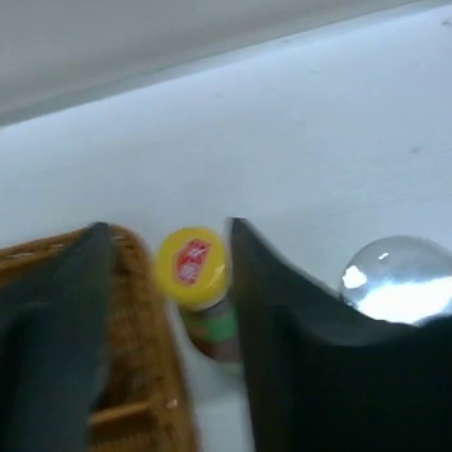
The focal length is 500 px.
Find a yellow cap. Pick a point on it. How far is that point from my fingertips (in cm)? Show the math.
Where the fingertips would meet: at (169, 231), depth ~ 14.9 cm
Yellow cap: at (191, 258), depth ~ 20.1 cm
Forward = object depth - fingertip depth = 20.1 - 14.9 = 5.2 cm
Right of the fingertips ~ 0.7 cm
Down from the fingertips ~ 1.7 cm
Total distance = sqrt(forward**2 + right**2 + down**2) = sqrt(5.2**2 + 0.7**2 + 1.7**2) = 5.5 cm
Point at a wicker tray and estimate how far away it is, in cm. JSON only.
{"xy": [142, 417], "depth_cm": 30.9}
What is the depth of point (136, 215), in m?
0.429
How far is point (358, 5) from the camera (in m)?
0.483
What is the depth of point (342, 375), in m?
0.056
